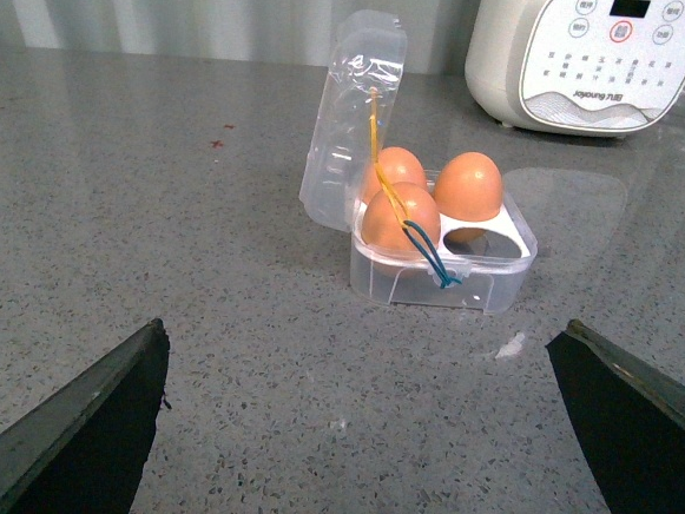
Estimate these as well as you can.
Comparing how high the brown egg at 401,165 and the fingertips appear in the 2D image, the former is higher.
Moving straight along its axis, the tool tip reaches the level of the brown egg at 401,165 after 18.0 centimeters.
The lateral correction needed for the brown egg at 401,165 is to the right.
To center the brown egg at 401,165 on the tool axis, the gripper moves 4.0 centimeters to the right and 3.1 centimeters down.
